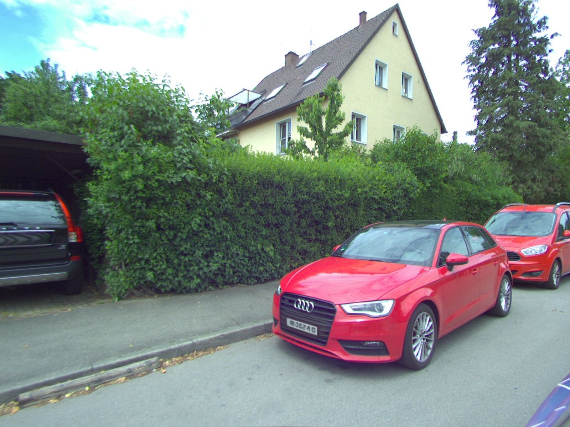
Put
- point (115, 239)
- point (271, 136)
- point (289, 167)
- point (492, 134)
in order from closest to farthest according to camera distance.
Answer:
point (115, 239) → point (289, 167) → point (492, 134) → point (271, 136)

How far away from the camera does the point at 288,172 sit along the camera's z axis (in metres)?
6.83

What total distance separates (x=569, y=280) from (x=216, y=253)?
7647 millimetres

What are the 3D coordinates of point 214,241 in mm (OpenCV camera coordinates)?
(-1220, 459, 6118)

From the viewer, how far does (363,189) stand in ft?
27.6

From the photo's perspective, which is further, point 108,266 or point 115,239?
point 108,266

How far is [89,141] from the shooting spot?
4946mm

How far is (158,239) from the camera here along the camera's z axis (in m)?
5.51

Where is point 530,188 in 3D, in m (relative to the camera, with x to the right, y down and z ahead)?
(10.86, -1.09, 15.59)

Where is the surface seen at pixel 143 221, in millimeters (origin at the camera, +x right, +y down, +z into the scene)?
(-2122, 120, 5303)

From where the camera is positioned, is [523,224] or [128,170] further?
[523,224]

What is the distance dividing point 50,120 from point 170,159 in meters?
6.90

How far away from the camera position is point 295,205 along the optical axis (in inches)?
281

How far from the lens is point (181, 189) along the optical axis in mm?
5603

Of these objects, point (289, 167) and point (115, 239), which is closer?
point (115, 239)

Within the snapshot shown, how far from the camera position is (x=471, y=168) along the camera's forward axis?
11.9 meters

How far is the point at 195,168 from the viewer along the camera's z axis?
569 cm

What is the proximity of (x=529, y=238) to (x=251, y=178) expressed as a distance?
5892mm

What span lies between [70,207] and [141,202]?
58.8 inches

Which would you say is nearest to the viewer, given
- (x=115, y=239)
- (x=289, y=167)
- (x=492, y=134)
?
(x=115, y=239)

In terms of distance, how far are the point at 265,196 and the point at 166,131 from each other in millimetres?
2060

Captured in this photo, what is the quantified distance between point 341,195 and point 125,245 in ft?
14.7

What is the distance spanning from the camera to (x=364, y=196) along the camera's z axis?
28.1 feet
